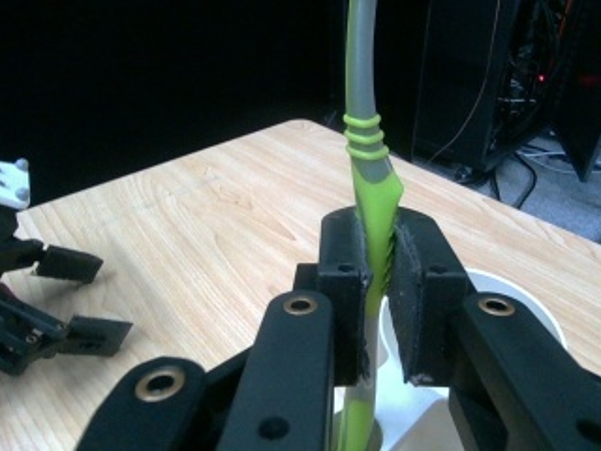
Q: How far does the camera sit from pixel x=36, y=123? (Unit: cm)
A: 74.4 cm.
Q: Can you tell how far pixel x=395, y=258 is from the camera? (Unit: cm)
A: 9.4 cm.
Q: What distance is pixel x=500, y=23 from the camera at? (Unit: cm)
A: 130.3 cm.
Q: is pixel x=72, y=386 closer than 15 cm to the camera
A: No.
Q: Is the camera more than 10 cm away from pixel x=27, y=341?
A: Yes.
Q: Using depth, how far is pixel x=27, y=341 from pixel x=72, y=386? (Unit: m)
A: 0.060 m.
